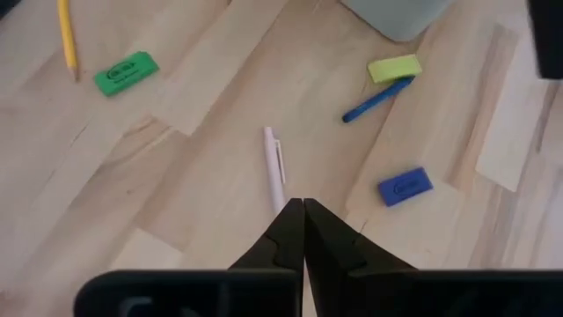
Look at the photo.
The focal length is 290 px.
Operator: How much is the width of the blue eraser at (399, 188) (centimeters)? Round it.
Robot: 2
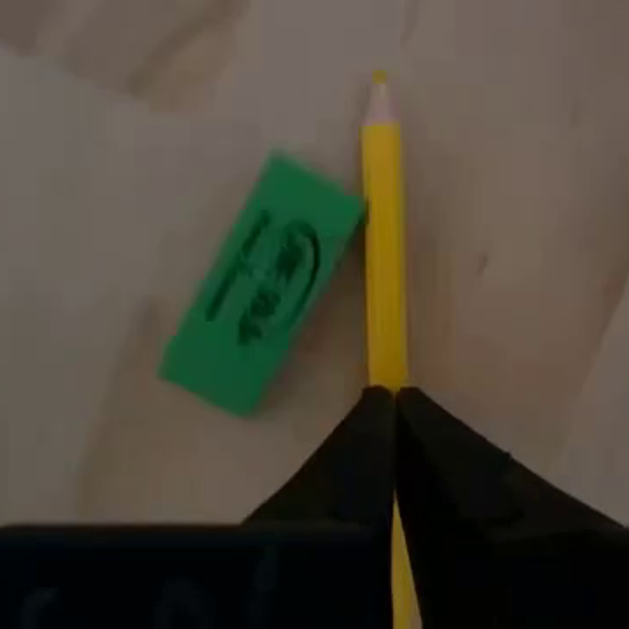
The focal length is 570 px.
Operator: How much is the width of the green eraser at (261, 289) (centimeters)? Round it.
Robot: 2
